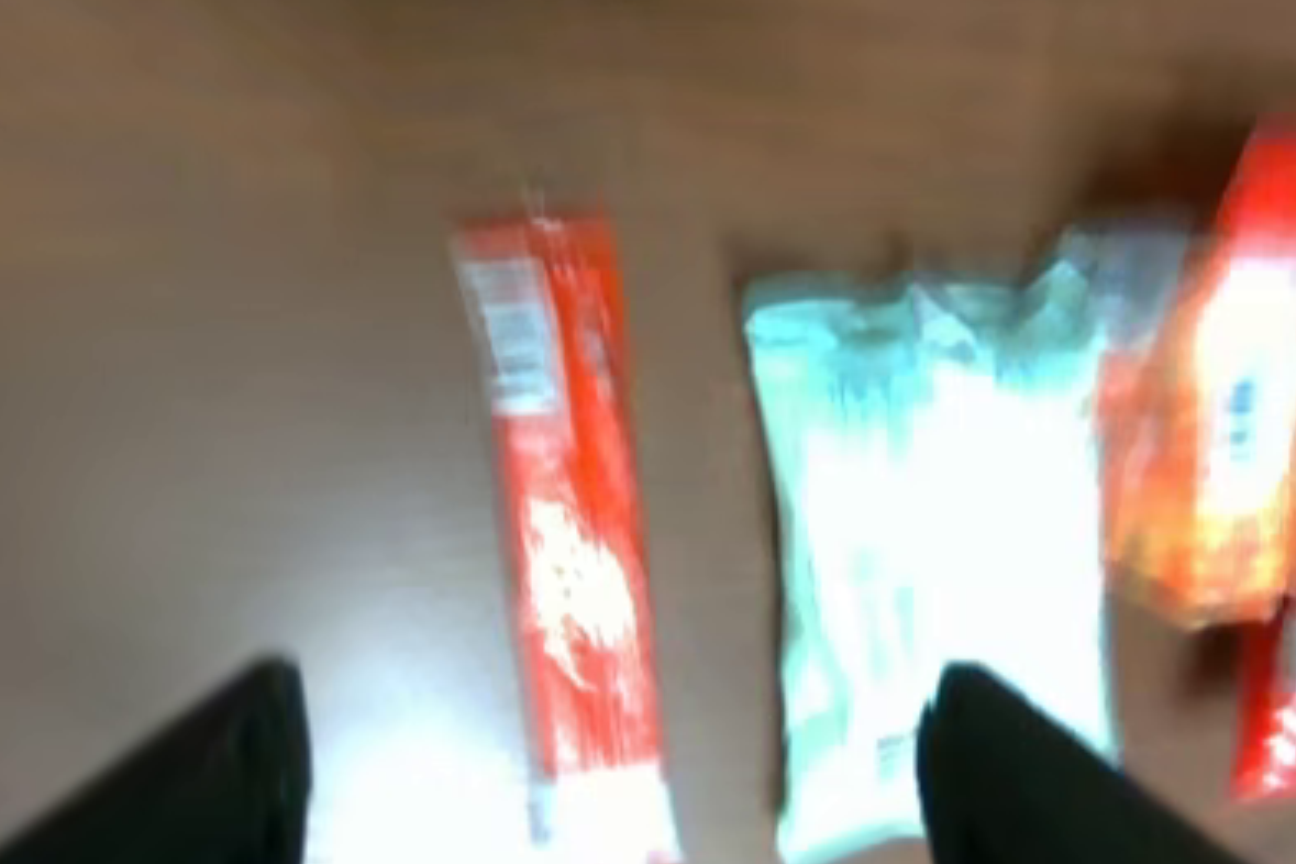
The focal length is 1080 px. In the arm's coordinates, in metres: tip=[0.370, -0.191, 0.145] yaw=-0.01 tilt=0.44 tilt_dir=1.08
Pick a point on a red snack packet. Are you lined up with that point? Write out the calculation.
Red snack packet: at (535, 265)
Where the gripper would land: (454, 441)
Error right in the picture ~ 0.018 m
Error up in the picture ~ 0.040 m
Picture right, in the arm's axes = (cos(yaw), sin(yaw)) = (cos(-0.01), sin(-0.01)) = (1.000, -0.010)
Picture up, in the arm's axes = (-sin(yaw), cos(yaw)) = (0.010, 1.000)
Move = error right * picture right + error up * picture up = 0.018 * (1.000, -0.010) + 0.040 * (0.010, 1.000) = (0.018, 0.040) m
Target = tip + move = (0.370, -0.191) + (0.018, 0.040) = (0.388, -0.151) m
Length of the move = sqrt(0.018**2 + 0.040**2) = 0.044 m
Lined up (within 0.02 m)? 0.044 >= 0.02, so no
